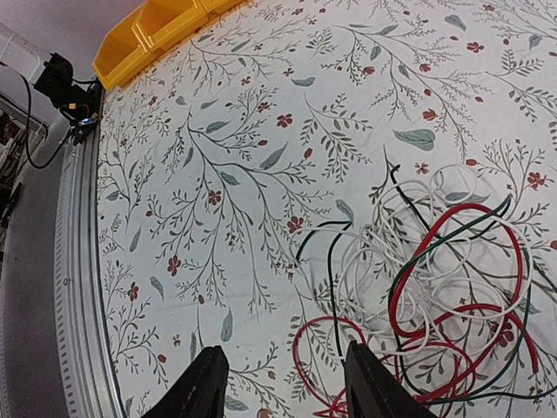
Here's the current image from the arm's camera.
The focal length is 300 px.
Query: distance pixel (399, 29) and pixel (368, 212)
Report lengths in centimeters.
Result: 20.6 cm
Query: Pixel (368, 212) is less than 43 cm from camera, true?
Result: yes
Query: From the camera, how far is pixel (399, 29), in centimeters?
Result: 25.4 cm
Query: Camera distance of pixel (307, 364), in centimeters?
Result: 17.8 cm
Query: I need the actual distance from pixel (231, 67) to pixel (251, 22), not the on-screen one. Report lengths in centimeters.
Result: 10.2 cm
